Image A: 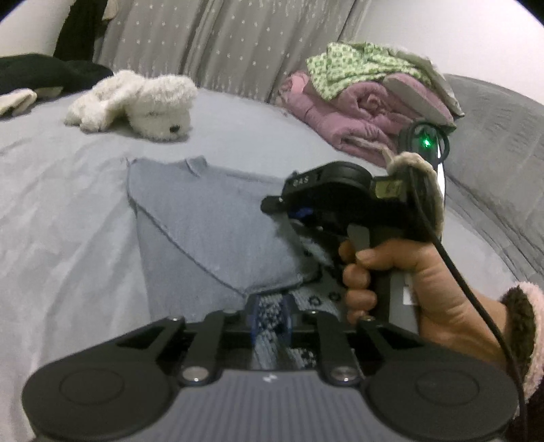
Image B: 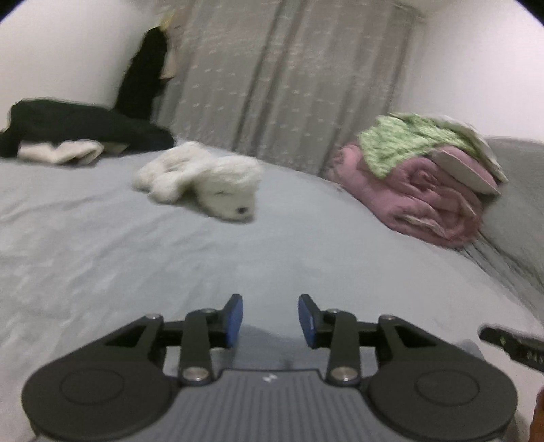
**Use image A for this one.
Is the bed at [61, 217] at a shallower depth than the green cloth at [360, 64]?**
yes

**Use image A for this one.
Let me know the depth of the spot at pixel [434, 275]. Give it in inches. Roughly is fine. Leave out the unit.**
6

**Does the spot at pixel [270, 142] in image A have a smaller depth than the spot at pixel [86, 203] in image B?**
no

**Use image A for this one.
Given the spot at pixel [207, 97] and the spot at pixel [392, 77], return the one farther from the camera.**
spot at pixel [207, 97]

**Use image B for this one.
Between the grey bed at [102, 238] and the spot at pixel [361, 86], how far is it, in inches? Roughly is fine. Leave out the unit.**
95

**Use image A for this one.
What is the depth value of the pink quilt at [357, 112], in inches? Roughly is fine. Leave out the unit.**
31

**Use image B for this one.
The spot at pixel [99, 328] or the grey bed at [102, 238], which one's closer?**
spot at pixel [99, 328]

